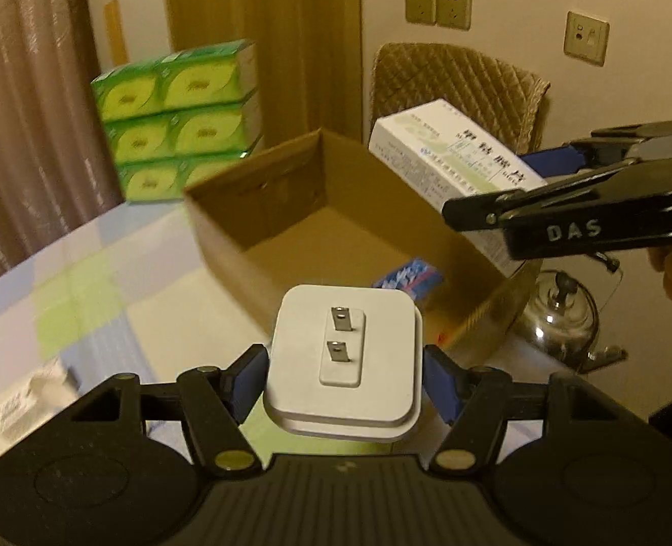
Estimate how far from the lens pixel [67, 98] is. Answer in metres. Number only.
1.000
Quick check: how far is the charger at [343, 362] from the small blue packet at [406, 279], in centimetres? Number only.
28.9
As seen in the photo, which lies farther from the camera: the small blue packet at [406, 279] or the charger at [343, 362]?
small blue packet
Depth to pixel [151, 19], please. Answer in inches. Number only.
22.0
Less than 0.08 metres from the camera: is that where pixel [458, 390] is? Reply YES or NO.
NO
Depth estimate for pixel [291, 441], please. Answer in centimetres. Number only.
31.6
